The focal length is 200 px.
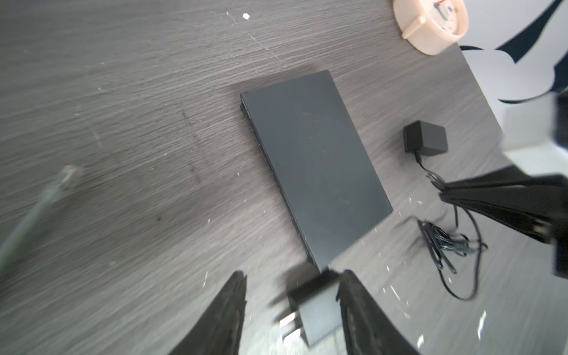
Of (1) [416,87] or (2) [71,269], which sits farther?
(1) [416,87]

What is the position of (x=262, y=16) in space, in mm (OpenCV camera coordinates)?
(-33, -164, 228)

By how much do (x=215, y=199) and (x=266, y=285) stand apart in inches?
3.30

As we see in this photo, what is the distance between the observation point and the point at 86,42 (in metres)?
0.160

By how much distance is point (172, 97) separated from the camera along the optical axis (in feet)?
0.577

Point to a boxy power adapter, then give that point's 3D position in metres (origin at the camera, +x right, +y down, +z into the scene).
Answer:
[314,310], at (0.018, 0.106, 0.159)

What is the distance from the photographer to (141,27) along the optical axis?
0.178m

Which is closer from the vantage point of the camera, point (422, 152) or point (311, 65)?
point (311, 65)

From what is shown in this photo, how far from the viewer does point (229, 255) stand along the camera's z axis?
168 millimetres

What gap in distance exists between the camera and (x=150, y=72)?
174mm

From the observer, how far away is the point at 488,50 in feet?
1.308

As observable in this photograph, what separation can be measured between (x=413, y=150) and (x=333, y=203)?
15.6 cm

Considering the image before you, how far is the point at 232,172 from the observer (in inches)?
7.17

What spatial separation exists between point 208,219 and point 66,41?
0.560 ft

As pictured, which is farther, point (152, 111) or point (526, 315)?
point (526, 315)

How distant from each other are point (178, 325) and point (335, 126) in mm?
207

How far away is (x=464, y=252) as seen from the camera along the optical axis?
10.74 inches

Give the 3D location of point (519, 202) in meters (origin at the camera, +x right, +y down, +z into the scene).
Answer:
(0.171, 0.024, 0.149)
